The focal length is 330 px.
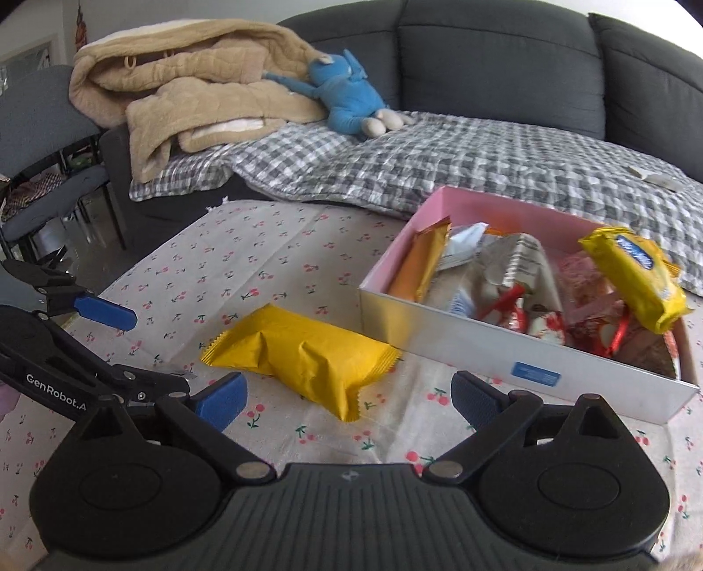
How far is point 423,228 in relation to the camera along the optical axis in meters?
0.30

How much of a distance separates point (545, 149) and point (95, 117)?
1.13m

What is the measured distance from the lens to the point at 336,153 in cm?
58.1

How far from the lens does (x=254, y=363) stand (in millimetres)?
204

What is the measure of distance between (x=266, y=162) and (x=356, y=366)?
1.386 feet

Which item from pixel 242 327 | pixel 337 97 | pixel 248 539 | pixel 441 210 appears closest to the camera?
pixel 248 539

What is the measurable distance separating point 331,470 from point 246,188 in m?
0.53

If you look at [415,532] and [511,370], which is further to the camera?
[511,370]

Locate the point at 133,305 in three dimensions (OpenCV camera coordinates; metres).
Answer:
(-0.240, 0.008, 0.308)

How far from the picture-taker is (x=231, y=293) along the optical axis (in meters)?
0.31

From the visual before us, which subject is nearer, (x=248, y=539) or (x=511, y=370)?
(x=248, y=539)

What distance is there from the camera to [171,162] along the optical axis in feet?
2.06

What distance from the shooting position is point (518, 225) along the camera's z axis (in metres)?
0.31

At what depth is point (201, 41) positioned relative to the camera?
23.73 inches

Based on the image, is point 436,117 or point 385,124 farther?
point 436,117

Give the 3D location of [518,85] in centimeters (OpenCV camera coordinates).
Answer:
(41.2, -51.9, 59.0)

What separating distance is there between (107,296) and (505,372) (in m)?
0.43

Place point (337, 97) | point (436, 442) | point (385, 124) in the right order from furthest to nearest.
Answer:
point (337, 97)
point (385, 124)
point (436, 442)

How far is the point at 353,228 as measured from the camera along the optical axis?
0.39m

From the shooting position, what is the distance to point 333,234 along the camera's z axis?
378mm

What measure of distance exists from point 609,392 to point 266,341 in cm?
22.0

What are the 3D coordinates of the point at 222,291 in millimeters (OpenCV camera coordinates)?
(-127, -7, 312)

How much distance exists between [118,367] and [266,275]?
0.649 feet
